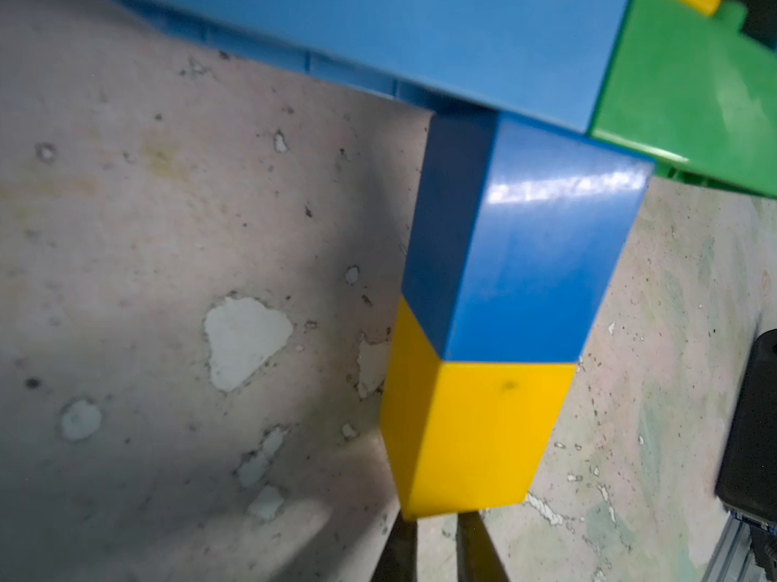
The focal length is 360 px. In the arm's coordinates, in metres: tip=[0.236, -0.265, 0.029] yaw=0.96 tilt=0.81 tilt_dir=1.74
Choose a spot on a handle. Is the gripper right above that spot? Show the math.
Handle: at (519, 261)
Where the gripper would land: (405, 490)
Gap right in the picture ≈ -0.009 m (measured in the arm's xy plane; from this camera angle, the point appears right of the landing spot)
Gap up in the picture ≈ 0.056 m
Picture right, in the arm's axes = (cos(yaw), sin(yaw)) = (cos(0.96), sin(0.96)) = (0.574, 0.819)
Picture up, in the arm's axes = (-sin(yaw), cos(yaw)) = (-0.819, 0.574)
Move = gap right × picture right + gap up × picture up = -0.009 × (0.574, 0.819) + 0.056 × (-0.819, 0.574) = (-0.051, 0.025) m
Target = tip + move = (0.236, -0.265) + (-0.051, 0.025) = (0.185, -0.240) m
Distance to move = √((-0.051)² + 0.025²) = 0.057 m
Lined up (within 0.02 m)? 0.057 ≥ 0.02, so no
